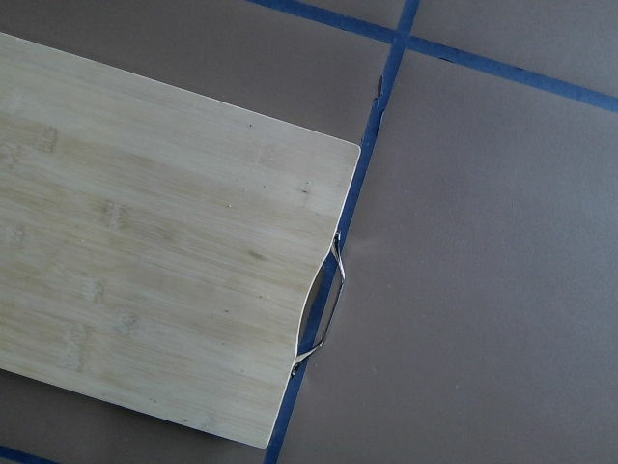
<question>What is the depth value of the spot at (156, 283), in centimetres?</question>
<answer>34</answer>
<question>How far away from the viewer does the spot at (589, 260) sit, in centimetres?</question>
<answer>34</answer>
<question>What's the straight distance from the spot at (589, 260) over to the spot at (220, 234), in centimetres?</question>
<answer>28</answer>
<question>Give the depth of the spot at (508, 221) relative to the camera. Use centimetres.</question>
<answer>34</answer>
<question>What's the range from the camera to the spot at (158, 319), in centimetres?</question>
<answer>34</answer>
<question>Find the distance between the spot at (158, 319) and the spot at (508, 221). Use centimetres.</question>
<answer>28</answer>
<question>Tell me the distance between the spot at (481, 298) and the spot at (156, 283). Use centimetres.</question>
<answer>25</answer>
